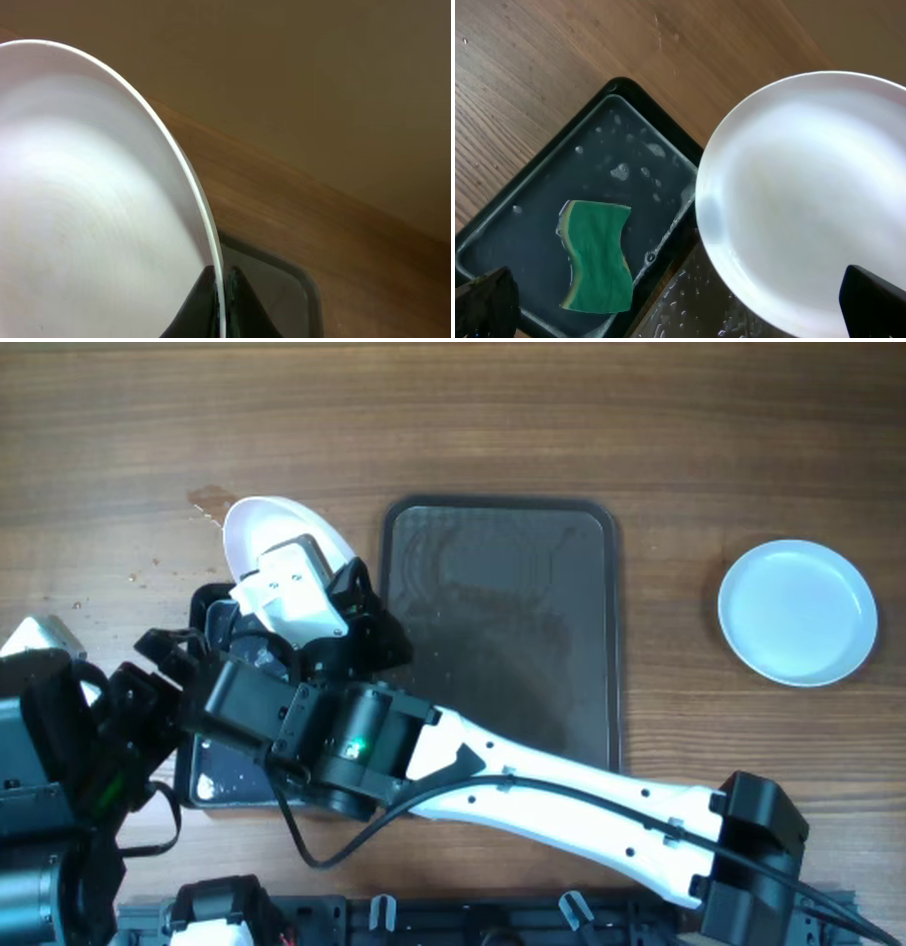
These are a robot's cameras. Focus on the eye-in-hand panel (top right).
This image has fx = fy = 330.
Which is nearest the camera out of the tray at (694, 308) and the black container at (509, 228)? the black container
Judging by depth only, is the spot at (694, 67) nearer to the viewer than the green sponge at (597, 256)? nope
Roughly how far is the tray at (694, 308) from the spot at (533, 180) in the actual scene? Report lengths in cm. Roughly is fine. ~25 centimetres
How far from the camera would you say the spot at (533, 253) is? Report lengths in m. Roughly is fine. ~0.33 metres
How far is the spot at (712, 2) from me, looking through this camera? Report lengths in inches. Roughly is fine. ~20 inches
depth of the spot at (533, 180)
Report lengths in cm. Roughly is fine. ~35 centimetres
